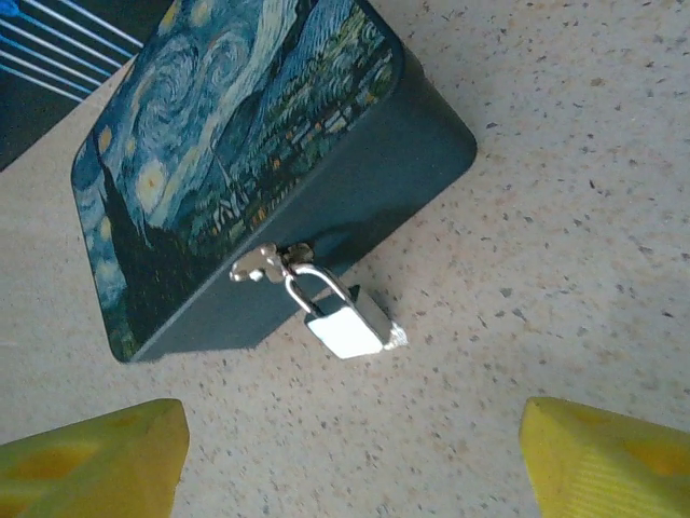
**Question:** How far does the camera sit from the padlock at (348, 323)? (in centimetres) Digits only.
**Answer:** 18.0

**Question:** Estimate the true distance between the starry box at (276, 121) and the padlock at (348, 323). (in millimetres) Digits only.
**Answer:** 86

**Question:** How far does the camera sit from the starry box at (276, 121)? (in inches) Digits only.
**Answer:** 5.7

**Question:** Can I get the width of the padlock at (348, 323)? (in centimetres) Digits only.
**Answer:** 3.0

